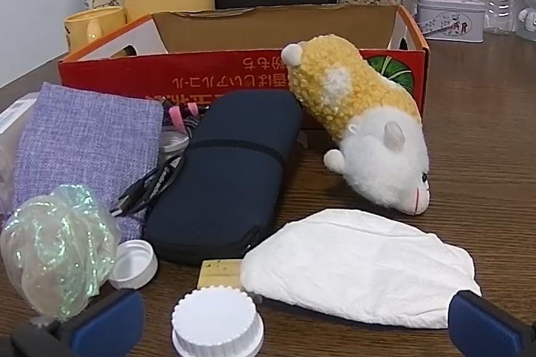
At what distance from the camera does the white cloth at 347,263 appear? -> Approx. 22.2 centimeters.
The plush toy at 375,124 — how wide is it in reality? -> Approx. 6.2 centimeters.
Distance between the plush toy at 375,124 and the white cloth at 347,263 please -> Approx. 9.1 centimeters.
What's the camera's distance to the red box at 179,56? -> Approx. 36.7 centimeters.
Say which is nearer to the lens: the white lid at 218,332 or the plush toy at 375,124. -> The white lid.
